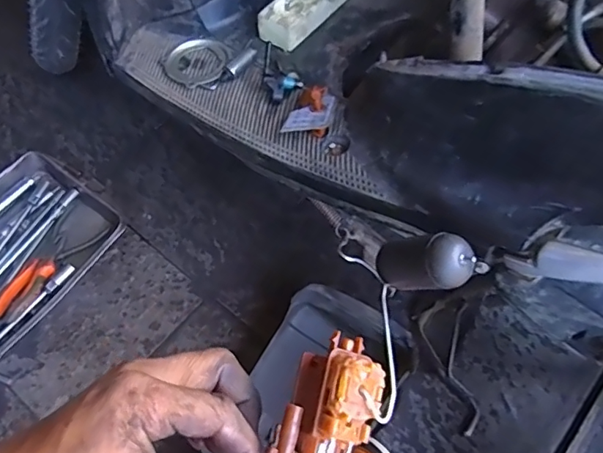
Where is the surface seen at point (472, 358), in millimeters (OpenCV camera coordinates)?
(240, 191, 771)

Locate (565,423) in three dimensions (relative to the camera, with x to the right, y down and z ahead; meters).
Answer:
(0.358, 0.274, 0.758)

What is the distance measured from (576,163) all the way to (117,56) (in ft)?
1.790

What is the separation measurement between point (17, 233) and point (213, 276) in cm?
32.4

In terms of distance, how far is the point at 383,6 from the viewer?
72.2 cm

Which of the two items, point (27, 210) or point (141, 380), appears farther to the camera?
point (27, 210)

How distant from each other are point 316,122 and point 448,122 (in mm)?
156

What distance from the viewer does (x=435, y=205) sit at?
46.9 cm

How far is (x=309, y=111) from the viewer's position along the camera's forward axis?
0.572m

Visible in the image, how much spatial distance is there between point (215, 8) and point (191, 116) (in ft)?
0.565

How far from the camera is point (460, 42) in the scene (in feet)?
1.467

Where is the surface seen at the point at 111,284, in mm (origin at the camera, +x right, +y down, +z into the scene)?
(-300, 91, 760)

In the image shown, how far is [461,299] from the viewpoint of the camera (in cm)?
74.9

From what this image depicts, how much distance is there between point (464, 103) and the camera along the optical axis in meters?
0.425

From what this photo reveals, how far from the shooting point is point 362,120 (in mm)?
555

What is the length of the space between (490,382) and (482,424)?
2.39 inches

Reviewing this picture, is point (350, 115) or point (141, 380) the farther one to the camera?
point (350, 115)

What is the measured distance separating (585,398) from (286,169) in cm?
56.8

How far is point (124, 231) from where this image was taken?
801mm

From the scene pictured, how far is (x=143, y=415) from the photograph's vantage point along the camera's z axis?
8.44 inches

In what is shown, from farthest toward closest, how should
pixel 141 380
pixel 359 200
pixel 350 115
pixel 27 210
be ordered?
pixel 27 210 → pixel 350 115 → pixel 359 200 → pixel 141 380

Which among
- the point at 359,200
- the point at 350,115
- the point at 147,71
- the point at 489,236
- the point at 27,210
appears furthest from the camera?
the point at 27,210

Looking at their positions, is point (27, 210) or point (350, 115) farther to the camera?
point (27, 210)
